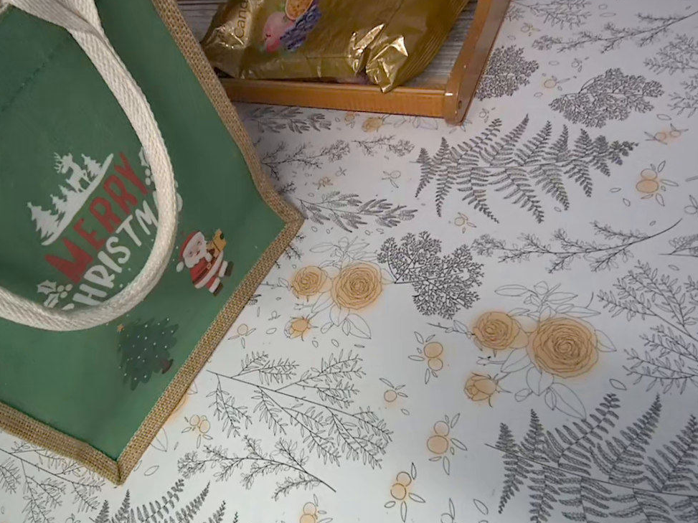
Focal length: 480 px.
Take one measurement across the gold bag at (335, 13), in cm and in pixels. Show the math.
Actual size ≈ 24.9 cm
Endpoints: (213, 20), (463, 7)
Size in pixels = √((463 − 213)² + (20 − 7)²) = 250 px
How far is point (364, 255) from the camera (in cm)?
38.6
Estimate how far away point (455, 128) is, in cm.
41.2
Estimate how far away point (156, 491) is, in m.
0.353
